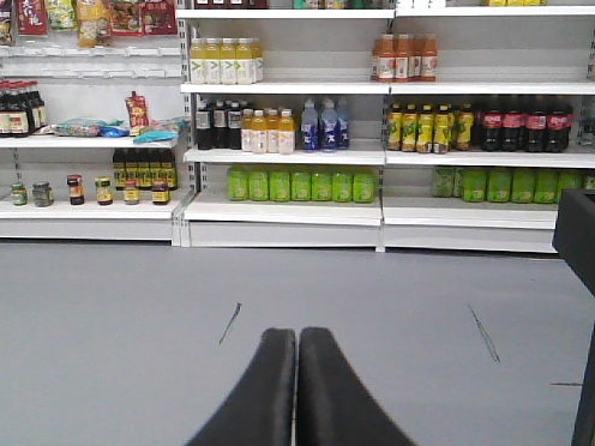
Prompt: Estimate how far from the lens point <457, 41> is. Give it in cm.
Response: 265.5 cm

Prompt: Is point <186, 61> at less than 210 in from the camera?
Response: Yes

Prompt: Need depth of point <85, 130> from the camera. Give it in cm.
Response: 266.0 cm

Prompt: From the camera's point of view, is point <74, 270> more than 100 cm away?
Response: Yes

